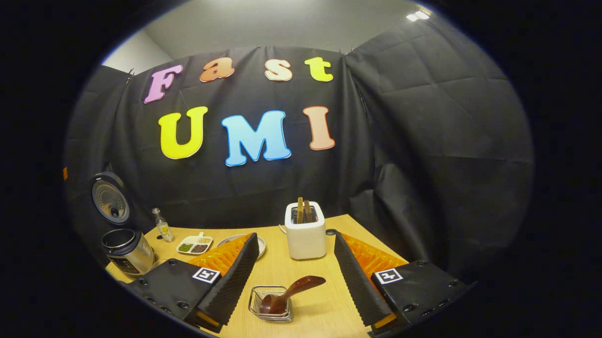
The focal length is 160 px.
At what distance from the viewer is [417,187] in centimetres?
61.7

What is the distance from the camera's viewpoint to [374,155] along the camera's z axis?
34.68 inches

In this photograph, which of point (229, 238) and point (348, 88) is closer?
point (229, 238)

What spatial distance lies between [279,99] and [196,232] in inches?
38.18

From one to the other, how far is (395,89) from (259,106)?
783 mm

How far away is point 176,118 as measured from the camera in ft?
2.186

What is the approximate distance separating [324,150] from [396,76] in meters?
0.684

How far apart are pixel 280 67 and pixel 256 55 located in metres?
0.223

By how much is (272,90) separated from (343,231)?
36.93 inches

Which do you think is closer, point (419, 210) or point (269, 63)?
point (419, 210)

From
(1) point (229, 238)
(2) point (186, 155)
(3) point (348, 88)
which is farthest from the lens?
(3) point (348, 88)

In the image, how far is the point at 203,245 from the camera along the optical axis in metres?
0.503

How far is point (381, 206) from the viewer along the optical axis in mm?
788

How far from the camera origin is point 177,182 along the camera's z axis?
708 mm

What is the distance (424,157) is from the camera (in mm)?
555

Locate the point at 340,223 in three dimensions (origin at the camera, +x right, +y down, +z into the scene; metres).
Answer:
(0.176, 0.276, 0.658)

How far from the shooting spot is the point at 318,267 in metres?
0.396

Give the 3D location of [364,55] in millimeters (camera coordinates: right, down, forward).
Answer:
(485, -969, 820)

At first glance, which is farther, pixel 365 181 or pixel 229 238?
pixel 365 181

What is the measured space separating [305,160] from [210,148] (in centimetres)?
54.2

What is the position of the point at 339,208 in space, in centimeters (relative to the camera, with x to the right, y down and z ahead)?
(23.3, 27.1, 92.2)

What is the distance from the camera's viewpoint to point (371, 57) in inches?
30.13

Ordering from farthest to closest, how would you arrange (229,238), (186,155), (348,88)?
(348,88), (186,155), (229,238)
